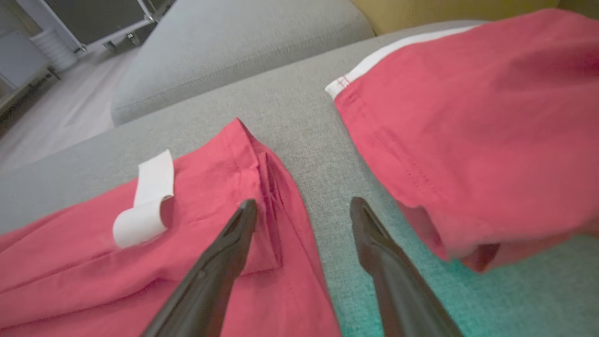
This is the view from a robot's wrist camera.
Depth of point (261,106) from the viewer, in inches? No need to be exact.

About 8 in.

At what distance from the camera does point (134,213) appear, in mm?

About 114 mm.

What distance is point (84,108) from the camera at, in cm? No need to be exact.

About 144 cm.

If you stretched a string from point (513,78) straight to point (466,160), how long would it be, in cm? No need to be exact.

About 5 cm.

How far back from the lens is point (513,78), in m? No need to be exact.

About 0.10 m.

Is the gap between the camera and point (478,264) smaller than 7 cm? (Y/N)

N.

